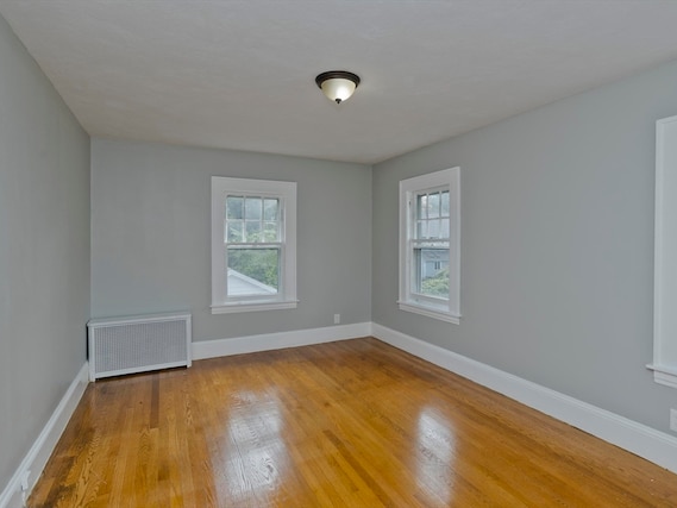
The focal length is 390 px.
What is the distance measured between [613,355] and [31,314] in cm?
376

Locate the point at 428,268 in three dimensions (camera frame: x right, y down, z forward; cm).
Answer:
(110, 17, 468)

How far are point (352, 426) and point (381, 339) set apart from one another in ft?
8.24

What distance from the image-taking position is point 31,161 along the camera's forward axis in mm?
2383

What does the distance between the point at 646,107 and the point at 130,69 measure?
335 centimetres

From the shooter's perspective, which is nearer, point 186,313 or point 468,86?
point 468,86

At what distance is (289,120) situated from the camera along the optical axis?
360 cm

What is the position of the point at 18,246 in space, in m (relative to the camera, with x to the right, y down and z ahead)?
(-1.73, -0.04, 2.20)

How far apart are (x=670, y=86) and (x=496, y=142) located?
1.36 metres

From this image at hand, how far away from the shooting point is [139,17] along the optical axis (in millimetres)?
1987

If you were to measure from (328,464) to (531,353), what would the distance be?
1.93 m

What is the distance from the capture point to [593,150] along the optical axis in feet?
9.06

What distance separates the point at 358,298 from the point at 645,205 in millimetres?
3731

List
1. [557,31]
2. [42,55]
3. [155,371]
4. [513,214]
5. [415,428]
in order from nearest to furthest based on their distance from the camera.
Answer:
1. [557,31]
2. [42,55]
3. [415,428]
4. [513,214]
5. [155,371]

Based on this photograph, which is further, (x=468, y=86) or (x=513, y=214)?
(x=513, y=214)

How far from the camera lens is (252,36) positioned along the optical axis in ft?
7.03

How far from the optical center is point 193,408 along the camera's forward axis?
3.34 meters

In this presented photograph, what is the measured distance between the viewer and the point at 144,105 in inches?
128

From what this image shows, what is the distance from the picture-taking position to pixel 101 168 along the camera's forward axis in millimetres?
4266

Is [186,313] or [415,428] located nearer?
[415,428]

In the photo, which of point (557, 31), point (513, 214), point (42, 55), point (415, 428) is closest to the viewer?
point (557, 31)

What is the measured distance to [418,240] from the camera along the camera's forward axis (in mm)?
4771

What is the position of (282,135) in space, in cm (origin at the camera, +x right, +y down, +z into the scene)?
(-57, -123, 407)
